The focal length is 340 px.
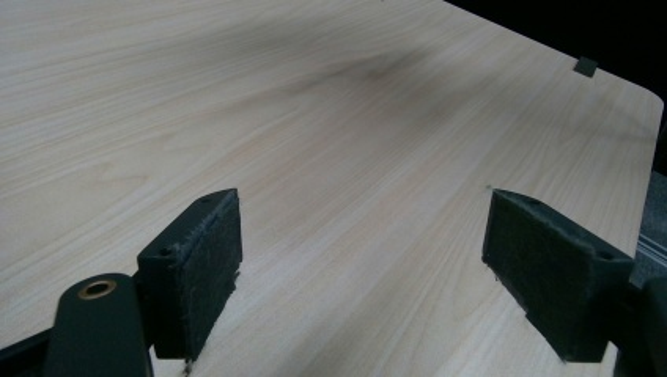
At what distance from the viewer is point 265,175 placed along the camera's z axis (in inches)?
7.99

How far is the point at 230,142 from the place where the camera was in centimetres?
21.7

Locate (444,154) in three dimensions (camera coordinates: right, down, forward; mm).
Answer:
(79, -24, 242)

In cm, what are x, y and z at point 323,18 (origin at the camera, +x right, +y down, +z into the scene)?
(-1.1, -18.2, 36.2)

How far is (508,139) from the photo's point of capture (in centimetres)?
26.8

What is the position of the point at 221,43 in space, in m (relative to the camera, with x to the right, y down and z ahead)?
(-0.098, -0.126, 0.295)

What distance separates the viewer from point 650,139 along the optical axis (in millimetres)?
304

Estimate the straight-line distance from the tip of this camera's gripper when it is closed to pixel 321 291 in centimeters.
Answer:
6.4

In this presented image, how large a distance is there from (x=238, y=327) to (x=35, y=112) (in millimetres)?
187

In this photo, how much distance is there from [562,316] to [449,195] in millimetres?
149

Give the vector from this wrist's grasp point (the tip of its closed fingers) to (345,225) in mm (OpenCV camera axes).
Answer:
(-3, 13, 75)

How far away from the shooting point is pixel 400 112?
0.883 feet

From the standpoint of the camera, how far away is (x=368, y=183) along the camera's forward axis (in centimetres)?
21.2

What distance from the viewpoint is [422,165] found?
231 mm

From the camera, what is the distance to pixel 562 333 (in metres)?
0.071

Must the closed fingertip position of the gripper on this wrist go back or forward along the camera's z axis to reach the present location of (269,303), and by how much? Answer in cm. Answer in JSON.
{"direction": "forward", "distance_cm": 3.9}

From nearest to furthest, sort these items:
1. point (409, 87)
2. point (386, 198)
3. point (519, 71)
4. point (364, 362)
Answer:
point (364, 362) < point (386, 198) < point (409, 87) < point (519, 71)

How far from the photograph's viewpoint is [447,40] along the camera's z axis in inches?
14.82

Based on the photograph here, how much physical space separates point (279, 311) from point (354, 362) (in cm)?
3.9

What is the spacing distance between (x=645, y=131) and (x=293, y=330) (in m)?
0.364

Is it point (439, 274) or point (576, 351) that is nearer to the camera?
point (576, 351)

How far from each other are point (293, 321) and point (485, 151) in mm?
187

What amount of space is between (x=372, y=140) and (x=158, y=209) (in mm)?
141

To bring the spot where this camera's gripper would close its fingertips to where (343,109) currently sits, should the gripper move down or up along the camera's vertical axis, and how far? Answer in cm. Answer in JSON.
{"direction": "up", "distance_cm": 6.8}

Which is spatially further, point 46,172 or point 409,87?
point 409,87

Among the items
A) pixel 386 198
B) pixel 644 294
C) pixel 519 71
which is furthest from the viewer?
pixel 519 71
